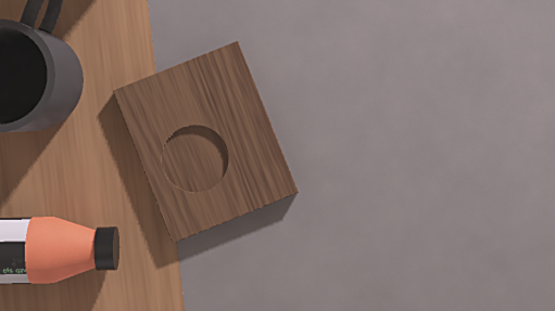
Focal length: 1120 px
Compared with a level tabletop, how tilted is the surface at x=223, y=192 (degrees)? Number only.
0
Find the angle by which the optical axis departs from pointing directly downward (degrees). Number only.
2
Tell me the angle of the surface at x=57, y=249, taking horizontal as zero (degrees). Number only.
20
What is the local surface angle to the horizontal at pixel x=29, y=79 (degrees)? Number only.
0
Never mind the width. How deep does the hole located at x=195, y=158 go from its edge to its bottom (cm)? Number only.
0.4
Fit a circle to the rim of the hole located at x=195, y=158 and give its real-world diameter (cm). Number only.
4.8
